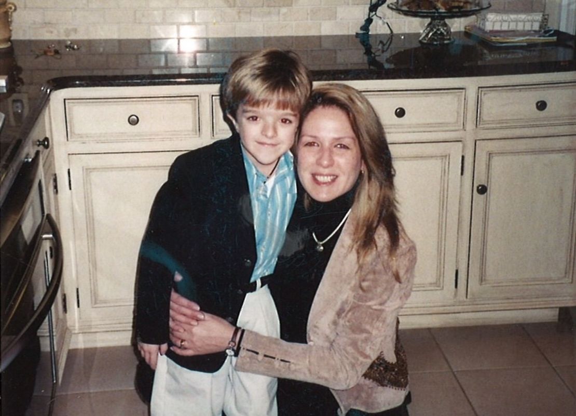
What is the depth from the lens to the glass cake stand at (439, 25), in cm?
316.6
